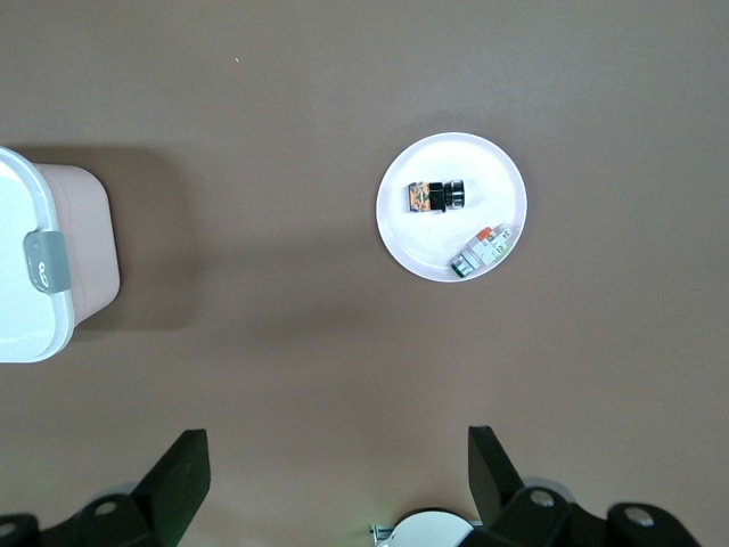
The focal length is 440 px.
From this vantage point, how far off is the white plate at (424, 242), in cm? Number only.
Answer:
57.3
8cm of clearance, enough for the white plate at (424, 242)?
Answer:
No
